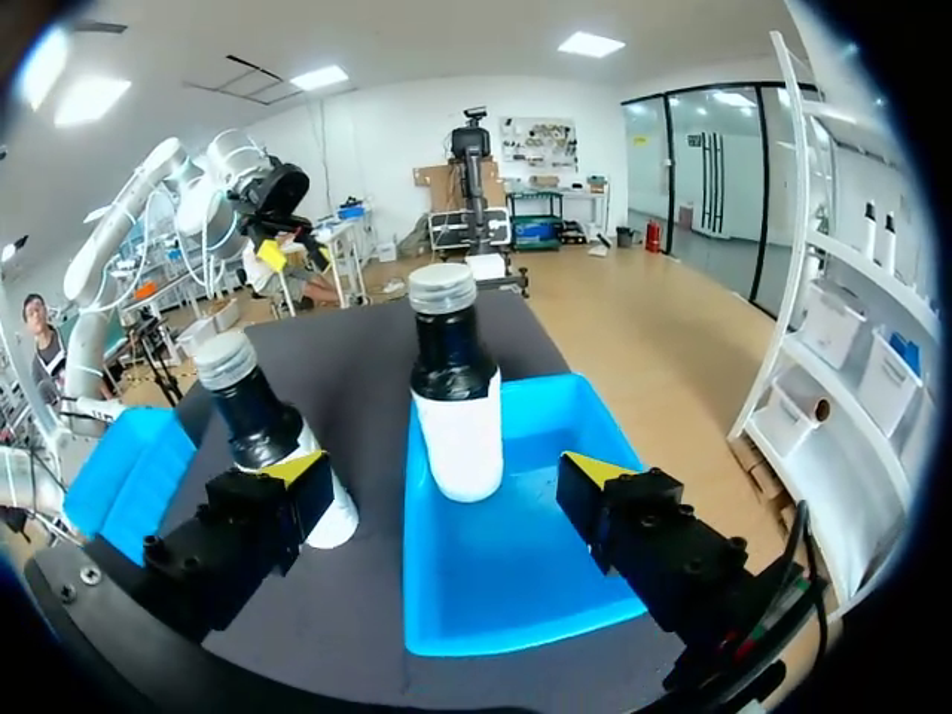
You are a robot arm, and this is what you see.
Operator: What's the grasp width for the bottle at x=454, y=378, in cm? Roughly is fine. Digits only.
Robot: 6
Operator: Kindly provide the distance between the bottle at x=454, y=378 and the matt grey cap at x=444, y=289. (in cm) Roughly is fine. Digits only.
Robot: 6
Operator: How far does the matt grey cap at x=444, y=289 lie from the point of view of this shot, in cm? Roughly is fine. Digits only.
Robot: 17
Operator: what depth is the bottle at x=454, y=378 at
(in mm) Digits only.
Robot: 196
